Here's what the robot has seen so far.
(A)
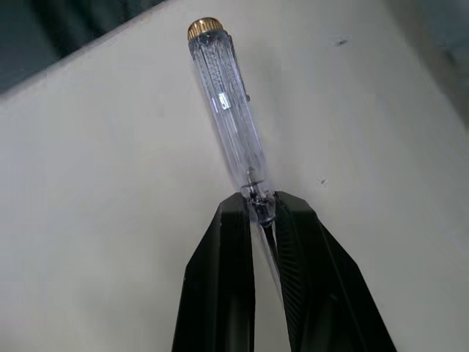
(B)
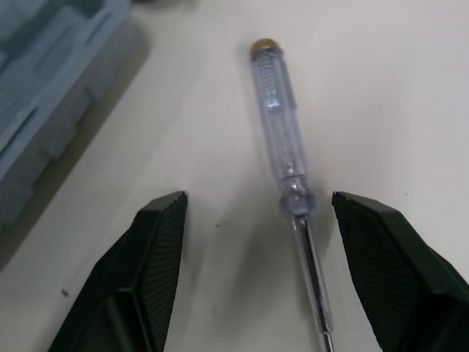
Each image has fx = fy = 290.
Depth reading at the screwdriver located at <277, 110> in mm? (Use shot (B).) 106 millimetres
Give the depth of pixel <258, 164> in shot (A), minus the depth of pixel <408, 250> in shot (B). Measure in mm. 39 millimetres
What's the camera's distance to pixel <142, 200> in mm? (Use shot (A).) 103 millimetres
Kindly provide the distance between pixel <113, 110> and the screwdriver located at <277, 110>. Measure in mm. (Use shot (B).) 62 millimetres
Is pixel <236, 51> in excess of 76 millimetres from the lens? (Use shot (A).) yes
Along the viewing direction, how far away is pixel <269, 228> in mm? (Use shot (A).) 102 millimetres
